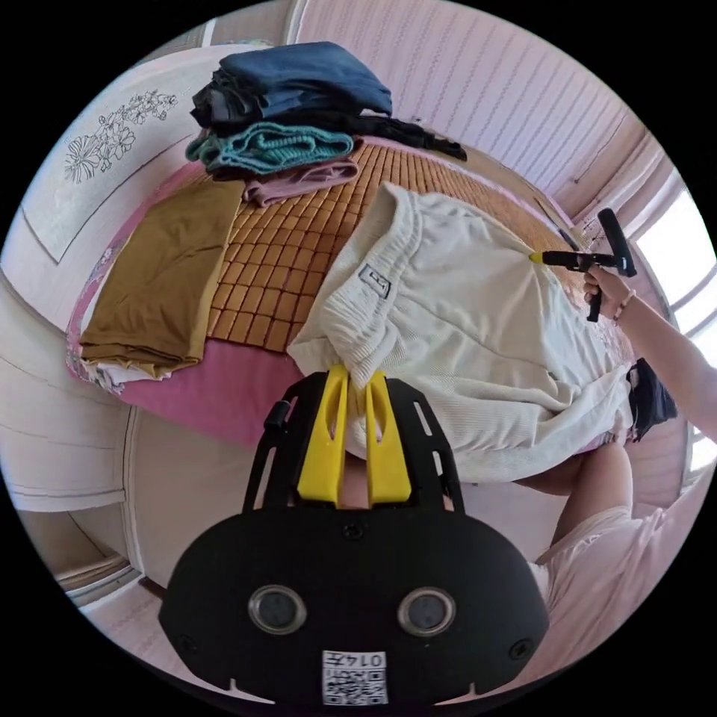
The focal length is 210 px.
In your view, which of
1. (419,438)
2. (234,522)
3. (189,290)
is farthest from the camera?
(189,290)

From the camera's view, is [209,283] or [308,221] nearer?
[209,283]

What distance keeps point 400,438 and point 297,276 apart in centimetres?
25.0

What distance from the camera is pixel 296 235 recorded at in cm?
27.7

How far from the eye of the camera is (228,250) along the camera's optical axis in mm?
254

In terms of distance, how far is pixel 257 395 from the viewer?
0.697 feet

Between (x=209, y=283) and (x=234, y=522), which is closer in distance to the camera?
(x=234, y=522)

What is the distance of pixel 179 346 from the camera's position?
181 mm

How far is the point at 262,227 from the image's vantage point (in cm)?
27.6

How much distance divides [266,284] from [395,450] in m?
0.259

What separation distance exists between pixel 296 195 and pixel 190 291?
0.896 feet

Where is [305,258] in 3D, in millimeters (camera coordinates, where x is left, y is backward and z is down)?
(77, -267, -151)

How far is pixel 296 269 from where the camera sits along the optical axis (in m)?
0.261

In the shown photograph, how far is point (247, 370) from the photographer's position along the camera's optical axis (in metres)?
0.216

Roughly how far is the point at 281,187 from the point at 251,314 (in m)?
0.296

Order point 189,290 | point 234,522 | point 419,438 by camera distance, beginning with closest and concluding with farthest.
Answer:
point 234,522
point 419,438
point 189,290

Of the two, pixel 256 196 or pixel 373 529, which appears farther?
pixel 256 196

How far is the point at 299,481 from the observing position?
63 millimetres

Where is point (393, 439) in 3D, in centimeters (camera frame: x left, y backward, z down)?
(-1.3, -7.8, 2.8)

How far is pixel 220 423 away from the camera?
0.675ft

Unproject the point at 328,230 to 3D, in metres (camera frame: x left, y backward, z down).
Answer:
(0.051, -0.290, -0.215)

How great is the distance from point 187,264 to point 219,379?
6.50 inches

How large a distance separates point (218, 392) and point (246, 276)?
0.156 metres
